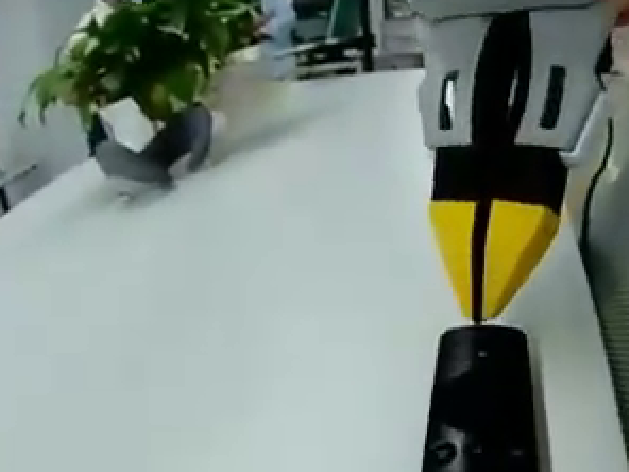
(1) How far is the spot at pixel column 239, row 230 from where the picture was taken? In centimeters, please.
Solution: 36.6 cm.
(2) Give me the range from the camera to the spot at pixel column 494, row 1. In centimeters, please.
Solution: 13.9 cm.
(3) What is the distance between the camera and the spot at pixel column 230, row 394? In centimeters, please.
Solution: 19.4 cm.
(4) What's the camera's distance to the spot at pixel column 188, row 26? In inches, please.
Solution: 21.7 in.
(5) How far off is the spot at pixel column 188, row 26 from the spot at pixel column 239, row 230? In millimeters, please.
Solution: 357 mm.
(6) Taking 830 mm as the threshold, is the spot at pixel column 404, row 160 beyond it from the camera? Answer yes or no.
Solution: No.
